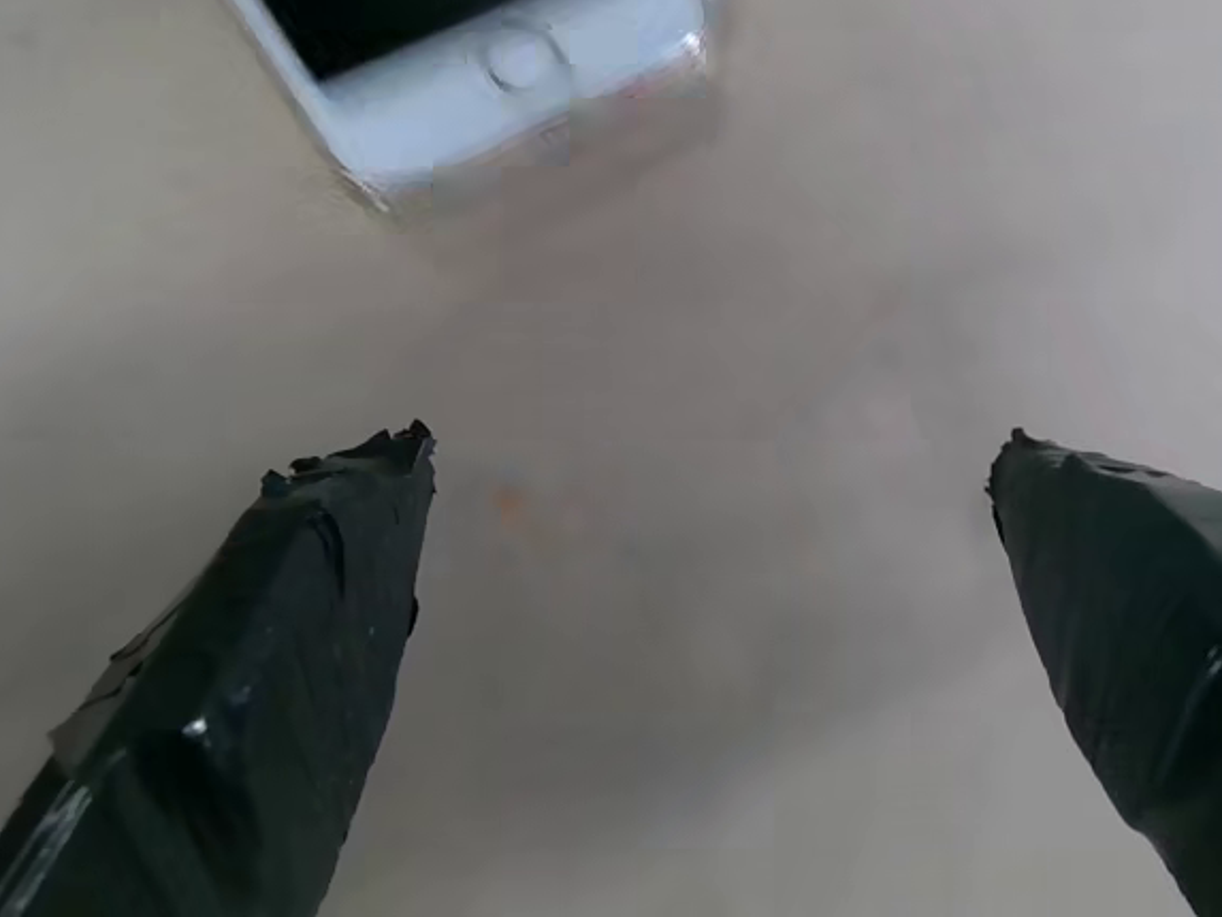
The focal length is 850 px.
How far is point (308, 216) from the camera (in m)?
0.121
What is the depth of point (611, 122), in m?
0.130
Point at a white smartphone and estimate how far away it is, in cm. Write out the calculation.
Location: (436, 30)
Endpoints: (261, 50), (704, 50)
Apparent size = 704 − 261 = 443 px
True size ≈ 6.7 cm
Distance from the camera = focal length × true size / apparent size = 850 × 6.7 / 443 = 12.9 cm
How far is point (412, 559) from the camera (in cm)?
9.3
